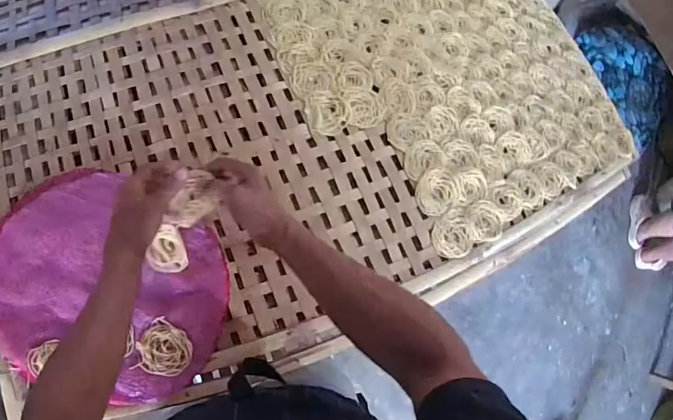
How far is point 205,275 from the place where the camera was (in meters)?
0.615

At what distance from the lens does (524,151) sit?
2.545ft

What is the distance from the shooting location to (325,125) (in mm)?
720

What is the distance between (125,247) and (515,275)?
4.320 ft

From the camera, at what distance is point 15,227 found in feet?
1.827

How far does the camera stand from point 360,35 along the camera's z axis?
0.780m

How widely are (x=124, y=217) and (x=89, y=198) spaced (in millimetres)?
180

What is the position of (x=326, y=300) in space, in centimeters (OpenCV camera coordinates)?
(-0.8, 9.7, 49.3)

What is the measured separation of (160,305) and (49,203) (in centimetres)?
22.3

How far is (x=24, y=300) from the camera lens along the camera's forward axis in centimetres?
53.6

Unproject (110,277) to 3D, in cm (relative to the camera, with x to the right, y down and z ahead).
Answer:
(-22.7, 7.7, 43.6)

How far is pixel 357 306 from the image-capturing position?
46.0 centimetres

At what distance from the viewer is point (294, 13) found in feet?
2.492

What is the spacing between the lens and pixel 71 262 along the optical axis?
1.864ft

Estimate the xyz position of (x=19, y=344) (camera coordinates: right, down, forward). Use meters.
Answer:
(-0.417, 0.213, 0.515)

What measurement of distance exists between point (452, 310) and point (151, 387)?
104.0 cm
